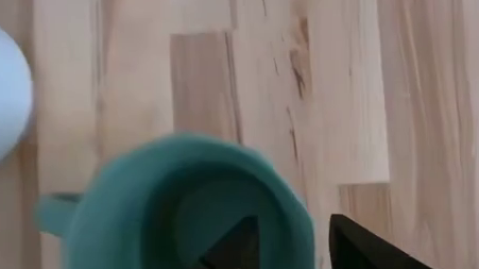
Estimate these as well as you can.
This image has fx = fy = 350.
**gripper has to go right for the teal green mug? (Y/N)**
N.

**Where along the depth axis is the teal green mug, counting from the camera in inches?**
7.4

